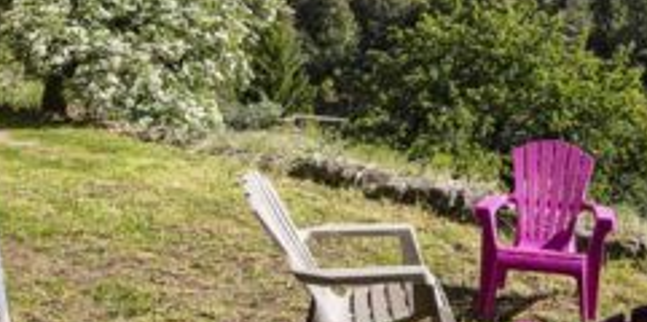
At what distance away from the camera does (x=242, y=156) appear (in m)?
9.55

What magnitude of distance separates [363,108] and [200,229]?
7.66 m

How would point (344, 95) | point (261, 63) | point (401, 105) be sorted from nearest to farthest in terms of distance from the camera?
point (401, 105) → point (261, 63) → point (344, 95)

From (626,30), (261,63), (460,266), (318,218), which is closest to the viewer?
(460,266)

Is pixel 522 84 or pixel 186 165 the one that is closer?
pixel 186 165

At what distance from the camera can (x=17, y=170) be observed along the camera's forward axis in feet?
27.6

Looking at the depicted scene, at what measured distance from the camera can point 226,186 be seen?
8.14 m

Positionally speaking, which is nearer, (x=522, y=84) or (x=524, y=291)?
(x=524, y=291)

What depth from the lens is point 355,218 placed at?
7.28 metres

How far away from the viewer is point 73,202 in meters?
7.31

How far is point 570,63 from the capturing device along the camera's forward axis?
13.5 meters

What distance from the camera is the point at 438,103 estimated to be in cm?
1292

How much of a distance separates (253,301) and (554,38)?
9276mm

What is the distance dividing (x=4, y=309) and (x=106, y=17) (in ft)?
29.7

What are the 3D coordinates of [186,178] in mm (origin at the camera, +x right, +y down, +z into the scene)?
(-1153, 136, 8394)

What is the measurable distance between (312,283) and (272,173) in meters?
5.06

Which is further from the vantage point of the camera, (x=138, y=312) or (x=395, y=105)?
(x=395, y=105)

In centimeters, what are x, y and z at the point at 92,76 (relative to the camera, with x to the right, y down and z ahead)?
(-260, -100, 1119)

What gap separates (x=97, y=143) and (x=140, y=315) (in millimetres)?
5310

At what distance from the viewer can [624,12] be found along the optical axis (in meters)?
47.2

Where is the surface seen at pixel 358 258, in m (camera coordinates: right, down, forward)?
(0.25, 0.64, 6.21)

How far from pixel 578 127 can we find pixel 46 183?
776 cm

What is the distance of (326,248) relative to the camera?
639 centimetres
